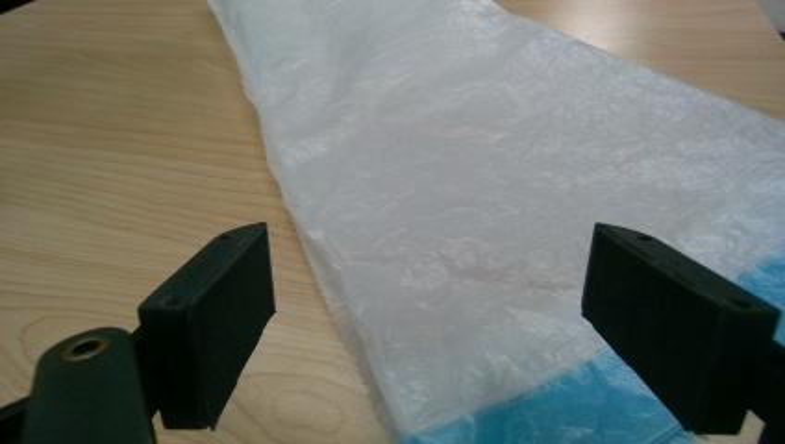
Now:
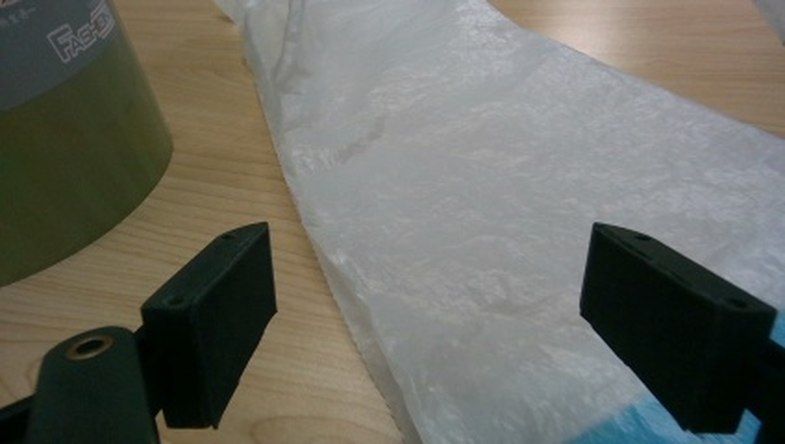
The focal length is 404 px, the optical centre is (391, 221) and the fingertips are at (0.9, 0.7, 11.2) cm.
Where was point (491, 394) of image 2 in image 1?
[453, 350]
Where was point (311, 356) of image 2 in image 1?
[286, 318]
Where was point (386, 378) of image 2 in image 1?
[353, 337]
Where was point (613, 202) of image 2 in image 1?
[587, 174]
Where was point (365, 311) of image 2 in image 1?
[339, 278]
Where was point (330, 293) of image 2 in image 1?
[306, 261]
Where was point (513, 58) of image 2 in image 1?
[498, 40]
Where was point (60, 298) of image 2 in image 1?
[54, 270]
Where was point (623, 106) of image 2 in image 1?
[602, 83]
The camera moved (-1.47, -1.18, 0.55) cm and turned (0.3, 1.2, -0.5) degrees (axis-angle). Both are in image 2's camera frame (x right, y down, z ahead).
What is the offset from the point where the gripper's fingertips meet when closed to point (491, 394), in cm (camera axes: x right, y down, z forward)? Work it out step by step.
Match in image 1: (453, 350)
Lens distortion: small
Without the rotation = (453, 350) rotated by (-0.3, -1.2, 0.5) degrees = (443, 352)
Disparity in x = 443 - 491 = -48 px
Pixels from centre = 443 - 391 = 52 px
Depth = (focal length · move right - pixels from centre · move ahead) / disparity = (404 · (-1.47) - 52 · 0.55) / (-48) = (-593.88 - 28.6) / (-48) = -622.48 / (-48) = 13.0 cm
Right of the camera = (x - centre x) · depth / focal length = (491 - 391) · 13.0 / 404 = 3.2 cm
Down from the camera = (y - centre y) · depth / focal length = (394 - 221) · 13.0 / 404 = 5.6 cm
From the fingertips = (right, down, depth) - fingertips = (3.2, 5.6, 13.0) - (0.9, 0.7, 11.2) = (2.3, 4.9, 1.8) cm
Is that point where the fingertips would close? no
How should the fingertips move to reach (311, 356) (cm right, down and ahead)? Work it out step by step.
Match in image 1: (286, 318)
Lens distortion: small
Without the rotation = (286, 318) rotated by (-0.3, -1.2, 0.5) degrees = (276, 320)
Disparity in y = 320 - 356 = -36 px
Pixels from centre = 320 - 221 = 99 px
Depth = (focal length · move down - pixels from centre · move ahead) / disparity = (404 · (-1.18) - 99 · 0.55) / (-36) = (-476.72 - 54.45) / (-36) = -531.17 / (-36) = 14.8 cm
Right of the camera = (x - centre x) · depth / focal length = (311 - 391) · 14.8 / 404 = -2.9 cm
Down from the camera = (y - centre y) · depth / focal length = (356 - 221) · 14.8 / 404 = 4.9 cm
From the fingertips = (right, down, depth) - fingertips = (-2.9, 4.9, 14.8) - (0.9, 0.7, 11.2) = (-3.8, 4.2, 3.6) cm
Is that point where the fingertips would close? no
